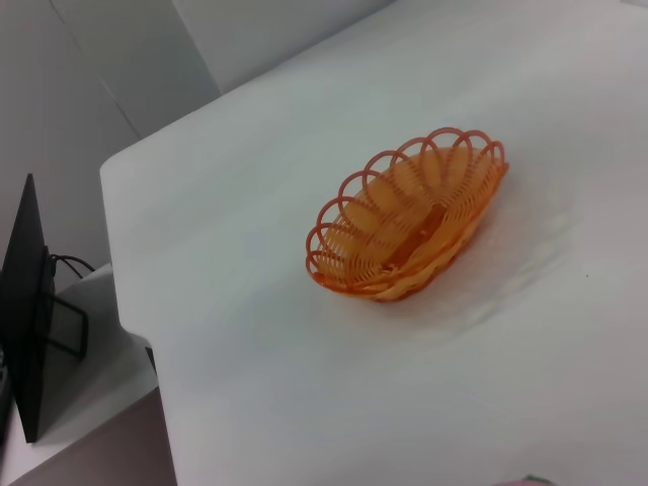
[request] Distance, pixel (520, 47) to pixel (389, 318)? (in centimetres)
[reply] 36.8
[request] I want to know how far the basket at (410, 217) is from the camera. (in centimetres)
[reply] 51.5
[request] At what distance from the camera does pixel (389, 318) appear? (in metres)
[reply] 0.465
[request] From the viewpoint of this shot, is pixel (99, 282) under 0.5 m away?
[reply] No
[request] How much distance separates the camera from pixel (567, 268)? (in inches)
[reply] 17.2
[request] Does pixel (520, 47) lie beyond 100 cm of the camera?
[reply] No
